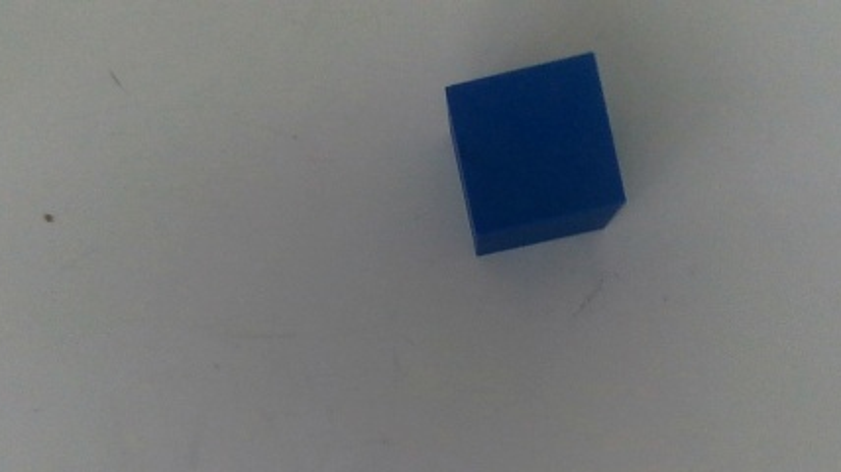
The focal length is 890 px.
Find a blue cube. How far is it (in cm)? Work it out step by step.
Pixel: (533, 140)
Opposite edges: (460, 170), (611, 137)
Size in the image = sqrt((611 - 460)^2 + (170 - 137)^2) = 155 px
True size ≈ 4.9 cm
Depth = focal length * true size / size in the image = 890 * 4.9 / 155 = 28.1 cm
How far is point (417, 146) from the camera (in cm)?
33.8
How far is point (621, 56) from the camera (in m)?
0.333
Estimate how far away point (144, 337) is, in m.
0.342
